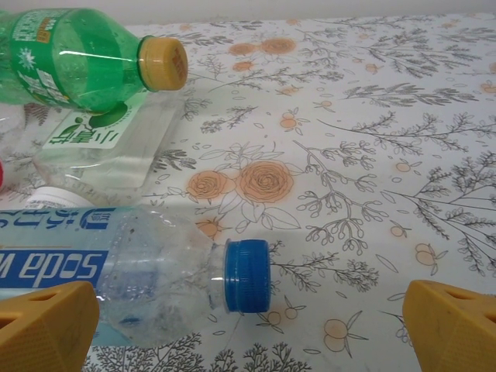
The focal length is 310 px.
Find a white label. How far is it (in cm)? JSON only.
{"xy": [83, 129], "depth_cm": 20.2}
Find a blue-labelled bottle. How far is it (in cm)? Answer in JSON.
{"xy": [159, 275], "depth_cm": 12.1}
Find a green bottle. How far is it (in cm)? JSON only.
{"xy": [71, 58], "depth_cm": 17.2}
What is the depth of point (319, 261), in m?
0.172
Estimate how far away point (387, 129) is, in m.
0.239
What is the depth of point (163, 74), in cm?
17.6
